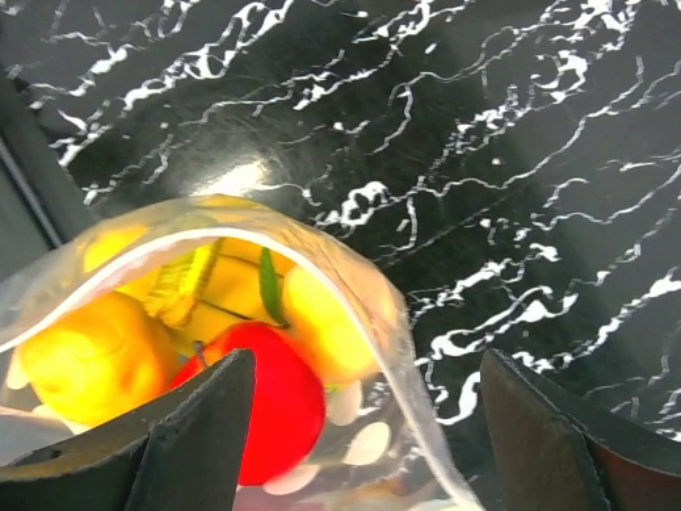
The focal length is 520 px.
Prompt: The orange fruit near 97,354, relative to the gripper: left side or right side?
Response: Left.

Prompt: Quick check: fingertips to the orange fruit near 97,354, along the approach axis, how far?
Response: 4.2cm.

